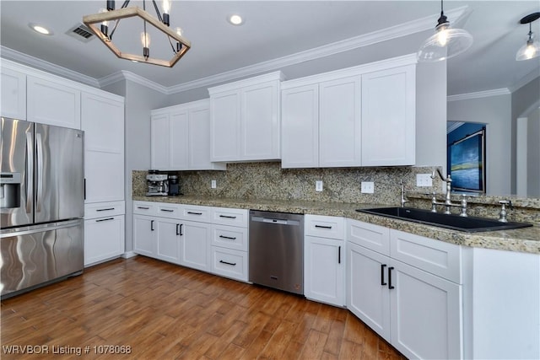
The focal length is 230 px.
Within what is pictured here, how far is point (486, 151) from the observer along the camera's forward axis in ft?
13.4

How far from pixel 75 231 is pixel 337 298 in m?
3.11

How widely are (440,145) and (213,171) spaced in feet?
9.66

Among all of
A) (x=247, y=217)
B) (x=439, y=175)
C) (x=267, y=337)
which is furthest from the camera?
(x=247, y=217)

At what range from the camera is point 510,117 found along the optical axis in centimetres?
387

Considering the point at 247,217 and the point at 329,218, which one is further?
the point at 247,217

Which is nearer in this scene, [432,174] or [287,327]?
[287,327]

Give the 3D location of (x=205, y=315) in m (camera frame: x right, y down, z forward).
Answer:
(-0.56, 1.19, 2.00)

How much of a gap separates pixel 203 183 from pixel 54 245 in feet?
6.29

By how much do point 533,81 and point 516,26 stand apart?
1.67 metres

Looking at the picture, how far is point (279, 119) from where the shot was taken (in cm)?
269

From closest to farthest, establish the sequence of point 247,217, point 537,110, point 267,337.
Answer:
point 267,337
point 247,217
point 537,110

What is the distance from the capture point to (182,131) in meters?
3.52

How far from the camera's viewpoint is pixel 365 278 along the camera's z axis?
182 centimetres

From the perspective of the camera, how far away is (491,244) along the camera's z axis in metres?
1.07

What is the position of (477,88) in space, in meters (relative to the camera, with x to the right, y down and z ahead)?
(3.58, -1.58, 3.95)

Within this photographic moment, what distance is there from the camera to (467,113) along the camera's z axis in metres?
4.20

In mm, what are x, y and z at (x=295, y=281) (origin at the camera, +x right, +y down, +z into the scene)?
(258, 1014, 2287)

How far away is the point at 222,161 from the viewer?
3121 millimetres

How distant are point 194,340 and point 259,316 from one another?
551mm

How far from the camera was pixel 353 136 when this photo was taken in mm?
2332

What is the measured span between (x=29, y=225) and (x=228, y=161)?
2.22 meters

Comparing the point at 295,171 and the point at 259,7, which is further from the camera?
the point at 295,171
